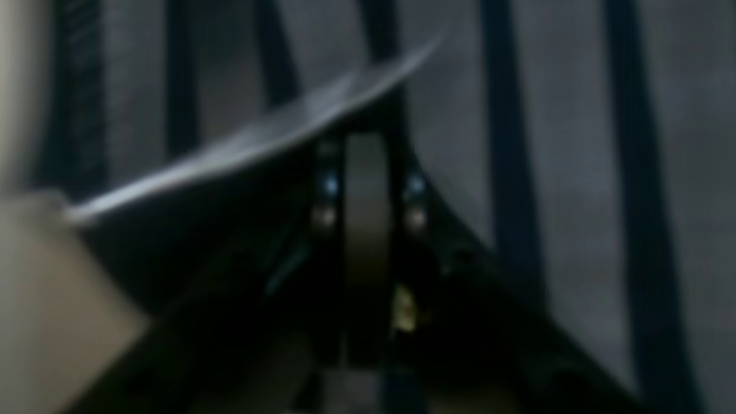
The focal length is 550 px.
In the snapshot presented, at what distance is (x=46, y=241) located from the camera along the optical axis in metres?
0.139

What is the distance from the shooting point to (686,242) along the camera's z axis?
0.126 m

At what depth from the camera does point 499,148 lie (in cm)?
13.1

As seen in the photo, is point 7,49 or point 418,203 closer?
point 418,203

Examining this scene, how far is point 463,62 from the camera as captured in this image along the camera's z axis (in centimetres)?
13.4

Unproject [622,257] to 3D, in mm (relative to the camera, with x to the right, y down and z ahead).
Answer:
(58, 12, 126)

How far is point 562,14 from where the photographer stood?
0.433ft

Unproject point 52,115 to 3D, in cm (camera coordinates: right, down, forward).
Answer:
(-8.2, -2.4, 14.2)

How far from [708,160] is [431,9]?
0.241 ft

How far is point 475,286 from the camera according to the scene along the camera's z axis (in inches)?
2.96

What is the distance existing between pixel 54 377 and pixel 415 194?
10.6 centimetres

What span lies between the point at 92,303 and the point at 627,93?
0.456 ft

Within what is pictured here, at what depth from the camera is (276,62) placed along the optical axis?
0.140m

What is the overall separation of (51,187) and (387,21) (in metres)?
0.096

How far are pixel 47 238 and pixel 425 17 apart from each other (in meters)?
0.111

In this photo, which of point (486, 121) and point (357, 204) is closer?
point (357, 204)

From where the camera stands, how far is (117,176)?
13.8 centimetres

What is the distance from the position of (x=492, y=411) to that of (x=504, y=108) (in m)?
0.082

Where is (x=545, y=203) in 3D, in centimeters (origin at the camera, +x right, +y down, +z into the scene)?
(4.1, -0.1, 12.9)

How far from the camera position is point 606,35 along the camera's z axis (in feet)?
0.429

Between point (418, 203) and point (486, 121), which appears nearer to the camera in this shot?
point (418, 203)
